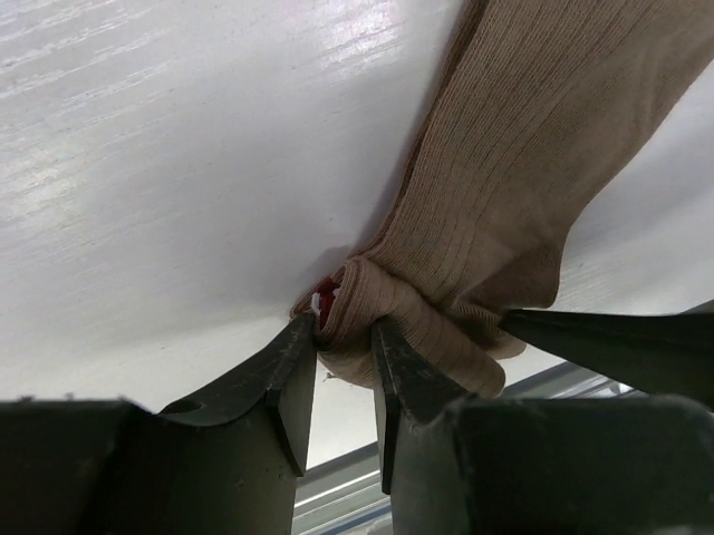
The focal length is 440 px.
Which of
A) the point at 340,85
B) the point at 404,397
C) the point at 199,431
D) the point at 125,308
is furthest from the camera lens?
the point at 125,308

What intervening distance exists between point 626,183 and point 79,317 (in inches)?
7.62

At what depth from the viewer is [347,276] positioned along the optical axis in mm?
138

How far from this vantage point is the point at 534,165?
13.7 cm

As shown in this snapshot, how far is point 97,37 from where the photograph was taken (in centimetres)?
8.9

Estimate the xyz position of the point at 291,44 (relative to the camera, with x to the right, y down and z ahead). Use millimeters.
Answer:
(-16, -53, 100)

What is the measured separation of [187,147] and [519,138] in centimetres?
9.3

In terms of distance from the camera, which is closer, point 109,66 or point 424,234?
point 109,66

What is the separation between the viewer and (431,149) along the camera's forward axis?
0.125m

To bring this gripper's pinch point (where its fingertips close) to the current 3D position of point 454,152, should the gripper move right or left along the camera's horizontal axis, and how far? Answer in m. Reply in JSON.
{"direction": "right", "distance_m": 0.033}

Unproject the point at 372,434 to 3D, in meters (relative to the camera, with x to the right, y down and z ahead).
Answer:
(0.006, 0.086, 0.233)

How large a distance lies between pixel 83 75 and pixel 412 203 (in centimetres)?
8.8

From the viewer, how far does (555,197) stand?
14.7cm

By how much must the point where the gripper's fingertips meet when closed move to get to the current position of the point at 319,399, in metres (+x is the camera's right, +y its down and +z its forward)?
(-0.012, 0.040, 0.047)

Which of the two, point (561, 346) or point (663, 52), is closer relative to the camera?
point (663, 52)

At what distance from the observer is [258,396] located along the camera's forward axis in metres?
0.079

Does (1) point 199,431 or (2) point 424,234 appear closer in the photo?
(1) point 199,431

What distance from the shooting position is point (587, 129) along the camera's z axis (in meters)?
0.133

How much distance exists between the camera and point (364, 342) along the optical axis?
0.147 m

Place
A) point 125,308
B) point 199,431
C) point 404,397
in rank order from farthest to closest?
point 125,308 > point 404,397 > point 199,431

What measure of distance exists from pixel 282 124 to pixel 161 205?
0.039 metres

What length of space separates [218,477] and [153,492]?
1.4 cm

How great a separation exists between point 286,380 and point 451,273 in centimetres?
7.8

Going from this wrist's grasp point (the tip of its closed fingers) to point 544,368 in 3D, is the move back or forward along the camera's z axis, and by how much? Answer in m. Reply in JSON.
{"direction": "forward", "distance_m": 0.092}

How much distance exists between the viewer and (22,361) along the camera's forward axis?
137 mm

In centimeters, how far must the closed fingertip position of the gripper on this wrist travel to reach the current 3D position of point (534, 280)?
7.6

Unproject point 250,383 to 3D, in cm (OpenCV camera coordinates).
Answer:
(-2.2, 2.2, 8.6)
